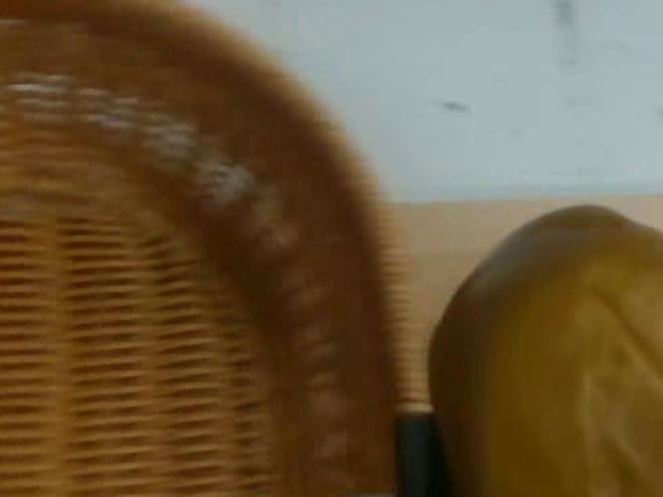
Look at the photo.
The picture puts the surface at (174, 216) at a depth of 16.4 in.
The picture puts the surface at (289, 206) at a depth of 15.2 in.
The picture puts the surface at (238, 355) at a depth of 15.7 in.
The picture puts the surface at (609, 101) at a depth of 18.1 in.
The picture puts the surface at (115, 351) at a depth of 15.9 in.
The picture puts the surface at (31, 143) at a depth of 16.6 in.
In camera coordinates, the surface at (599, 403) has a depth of 5.4 in.
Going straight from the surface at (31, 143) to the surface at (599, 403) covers 12.5 in.
